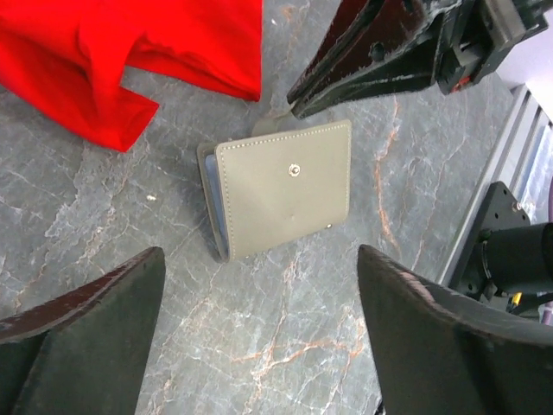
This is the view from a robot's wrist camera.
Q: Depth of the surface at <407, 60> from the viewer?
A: around 19.2 cm
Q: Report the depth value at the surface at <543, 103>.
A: around 55.7 cm
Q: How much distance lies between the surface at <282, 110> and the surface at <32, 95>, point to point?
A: around 17.4 cm
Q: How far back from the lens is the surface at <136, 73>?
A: around 24.1 cm
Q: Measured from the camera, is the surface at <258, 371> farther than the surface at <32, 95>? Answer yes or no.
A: yes
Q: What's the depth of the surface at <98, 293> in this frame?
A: around 9.5 cm
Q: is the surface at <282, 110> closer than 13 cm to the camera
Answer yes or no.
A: no
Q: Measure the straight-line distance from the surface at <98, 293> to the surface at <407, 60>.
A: around 17.7 cm
